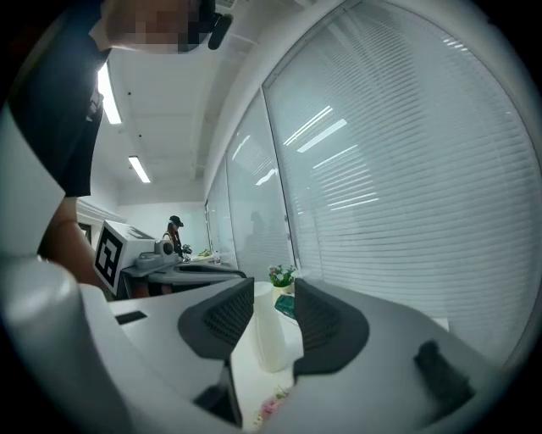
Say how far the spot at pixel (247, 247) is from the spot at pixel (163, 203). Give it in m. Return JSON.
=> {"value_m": 4.074}
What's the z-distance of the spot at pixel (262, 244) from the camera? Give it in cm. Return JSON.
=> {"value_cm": 101.4}
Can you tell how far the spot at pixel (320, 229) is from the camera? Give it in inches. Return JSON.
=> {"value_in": 23.3}
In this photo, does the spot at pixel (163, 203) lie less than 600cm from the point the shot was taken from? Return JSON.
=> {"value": true}
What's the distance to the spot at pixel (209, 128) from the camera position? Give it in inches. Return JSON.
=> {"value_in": 96.8}
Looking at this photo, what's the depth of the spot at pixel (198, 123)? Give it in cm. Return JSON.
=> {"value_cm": 206.7}
